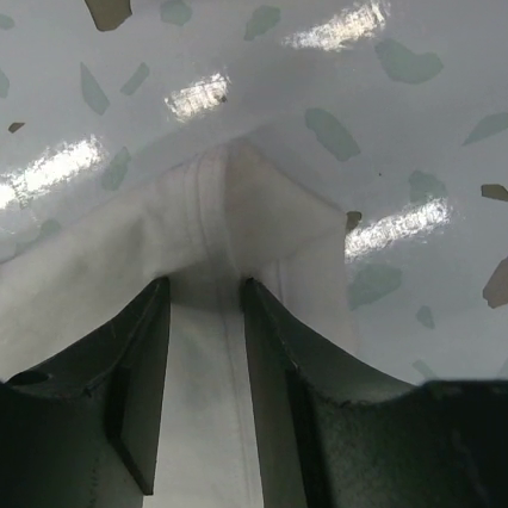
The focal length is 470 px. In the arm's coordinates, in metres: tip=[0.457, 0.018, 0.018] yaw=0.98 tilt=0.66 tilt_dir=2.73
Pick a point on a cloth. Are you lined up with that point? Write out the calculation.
Cloth: at (222, 220)
Where the gripper would land, going straight down: (209, 282)
Offset right in the picture: about 0.004 m
Offset up in the picture: about 0.022 m
Picture right, in the arm's axes = (cos(yaw), sin(yaw)) = (cos(0.98), sin(0.98)) = (0.557, 0.830)
Picture up, in the arm's axes = (-sin(yaw), cos(yaw)) = (-0.830, 0.557)
Move = offset right * picture right + offset up * picture up = 0.004 * (0.557, 0.830) + 0.022 * (-0.830, 0.557) = (-0.016, 0.016) m
New position = tip + move = (0.457, 0.018) + (-0.016, 0.016) = (0.441, 0.034) m
Distance to move = sqrt((-0.016)^2 + 0.016^2) = 0.023 m
Lined up (within 0.02 m)? 0.023 >= 0.02, so no
